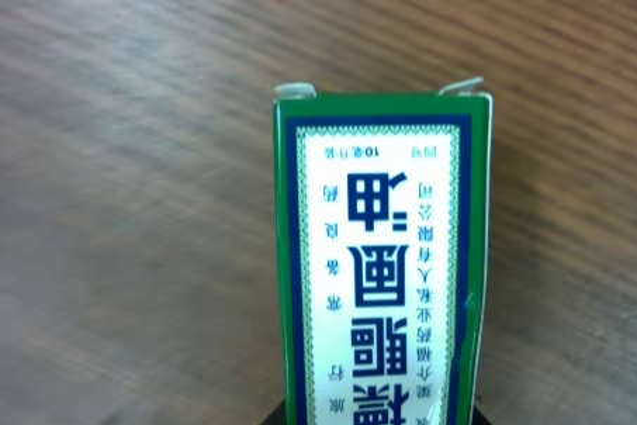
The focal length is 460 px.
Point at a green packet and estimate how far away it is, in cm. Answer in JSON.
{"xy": [384, 154], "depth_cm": 6.4}
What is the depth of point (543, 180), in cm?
9.5
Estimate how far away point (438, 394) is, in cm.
7.1
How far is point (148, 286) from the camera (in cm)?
10.2
